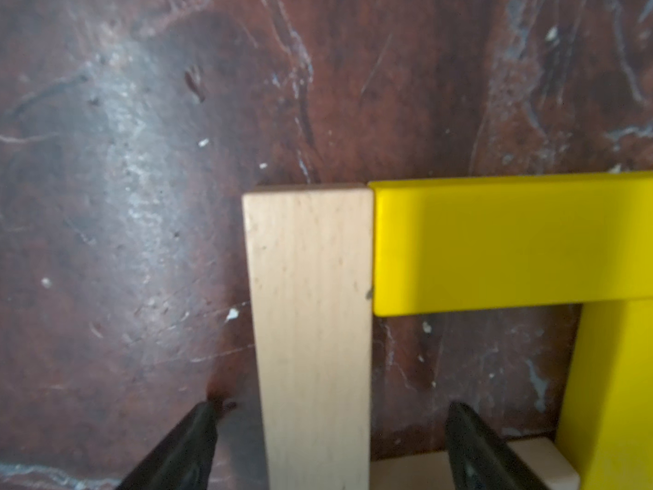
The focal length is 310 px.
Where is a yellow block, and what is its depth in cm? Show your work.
Location: (481, 243)
Opposite edges: (554, 176), (560, 302)
Apparent span = √((560 - 554)² + (302 - 176)²) = 126 px
True span ≈ 3.1 cm
Depth = focal length · true span / apparent span = 310 · 3.1 / 126 = 7.6 cm
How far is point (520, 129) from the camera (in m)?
0.08
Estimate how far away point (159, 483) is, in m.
0.07
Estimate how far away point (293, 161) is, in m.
0.08
